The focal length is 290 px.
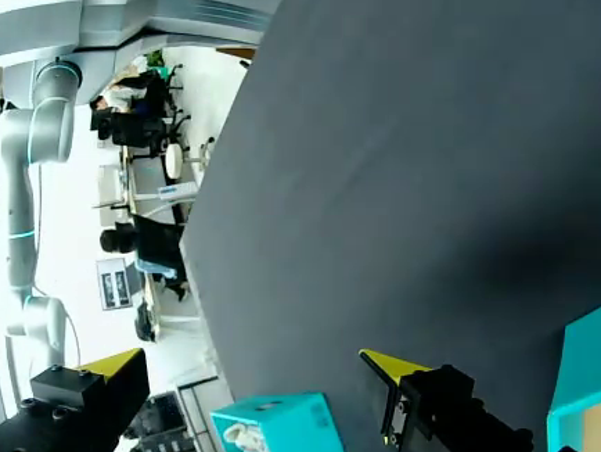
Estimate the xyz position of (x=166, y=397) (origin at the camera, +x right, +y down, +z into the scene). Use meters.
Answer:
(-1.184, 1.586, 2.160)

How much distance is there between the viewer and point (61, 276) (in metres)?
2.444

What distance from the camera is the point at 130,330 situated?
2.627 meters

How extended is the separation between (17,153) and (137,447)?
8.896 ft

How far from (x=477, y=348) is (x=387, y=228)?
0.187 metres

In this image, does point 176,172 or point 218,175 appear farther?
point 176,172

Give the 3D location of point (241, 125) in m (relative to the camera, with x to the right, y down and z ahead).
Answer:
(-0.127, -0.229, 0.627)

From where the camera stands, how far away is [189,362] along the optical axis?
2.799 metres

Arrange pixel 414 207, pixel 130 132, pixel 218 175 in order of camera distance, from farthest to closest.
pixel 130 132
pixel 218 175
pixel 414 207

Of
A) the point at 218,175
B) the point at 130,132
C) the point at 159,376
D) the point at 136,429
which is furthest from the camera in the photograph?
the point at 130,132

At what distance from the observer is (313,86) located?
0.434m

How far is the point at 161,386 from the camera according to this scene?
2492 millimetres

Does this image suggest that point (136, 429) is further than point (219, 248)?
Yes

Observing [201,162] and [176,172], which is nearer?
[176,172]

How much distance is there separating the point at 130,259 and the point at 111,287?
1.341 ft

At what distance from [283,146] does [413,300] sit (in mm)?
341

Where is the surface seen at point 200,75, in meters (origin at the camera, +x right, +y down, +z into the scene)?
(-1.044, -1.697, 2.814)

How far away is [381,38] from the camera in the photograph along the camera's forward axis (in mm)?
318

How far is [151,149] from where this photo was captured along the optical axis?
3278 mm

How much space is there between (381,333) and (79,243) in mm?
3605

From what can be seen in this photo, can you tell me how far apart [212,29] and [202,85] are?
2401mm

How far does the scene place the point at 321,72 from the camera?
0.413 meters

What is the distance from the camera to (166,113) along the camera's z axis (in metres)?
3.441
